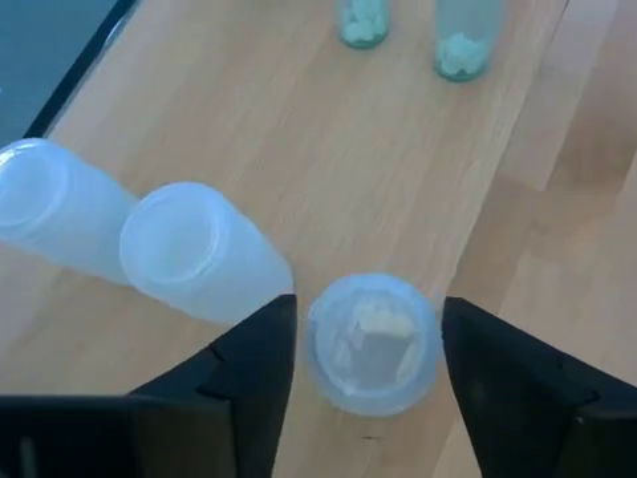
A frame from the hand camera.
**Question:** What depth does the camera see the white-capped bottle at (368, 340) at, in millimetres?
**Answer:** 92

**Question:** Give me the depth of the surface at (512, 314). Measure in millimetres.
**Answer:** 283

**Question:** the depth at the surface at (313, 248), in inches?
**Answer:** 6.5

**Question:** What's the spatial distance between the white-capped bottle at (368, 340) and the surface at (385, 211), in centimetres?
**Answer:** 8.1

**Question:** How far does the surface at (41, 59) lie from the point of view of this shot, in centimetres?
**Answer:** 140.4

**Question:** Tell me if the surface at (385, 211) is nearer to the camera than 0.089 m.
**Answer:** no

